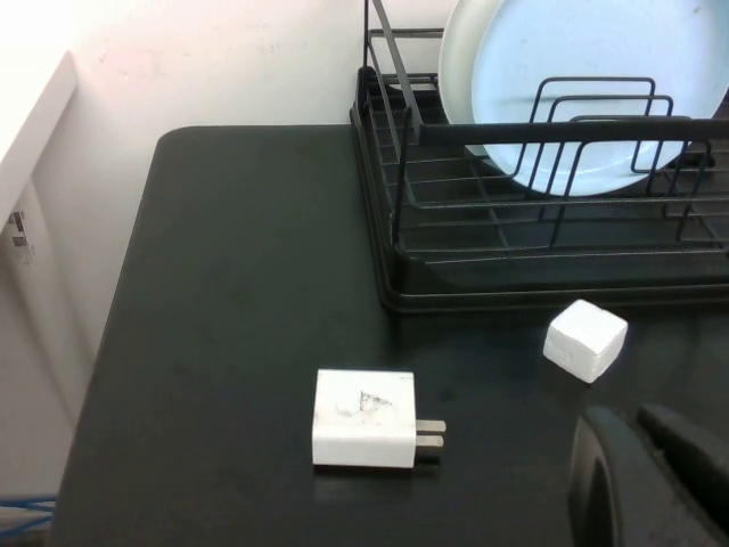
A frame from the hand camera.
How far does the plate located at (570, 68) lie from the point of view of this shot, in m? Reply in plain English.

In camera coordinates, the plate located at (570, 68) has a depth of 0.543 m.

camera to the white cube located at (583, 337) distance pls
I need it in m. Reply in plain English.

The camera sees the white cube located at (583, 337) at a depth of 0.417 m.

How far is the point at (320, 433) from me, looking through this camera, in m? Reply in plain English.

From where the picture was taken, the point at (320, 433) is about 0.358 m away.

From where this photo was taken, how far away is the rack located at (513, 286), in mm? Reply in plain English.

The rack located at (513, 286) has a depth from the camera of 469 mm.

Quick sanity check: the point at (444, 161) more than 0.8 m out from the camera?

no

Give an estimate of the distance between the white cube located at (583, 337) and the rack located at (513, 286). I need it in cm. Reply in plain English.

The white cube located at (583, 337) and the rack located at (513, 286) are 6.8 cm apart.

